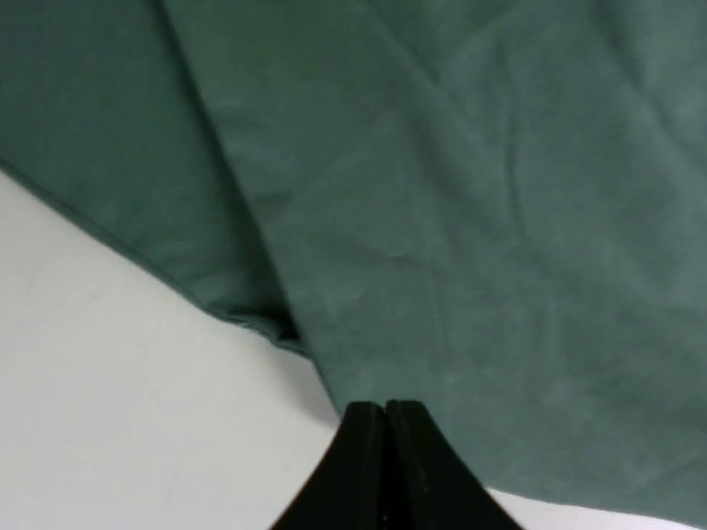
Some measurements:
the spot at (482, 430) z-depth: 22.2 cm
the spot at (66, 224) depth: 21.5 cm
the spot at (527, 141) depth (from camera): 22.6 cm
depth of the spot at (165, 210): 21.6 cm
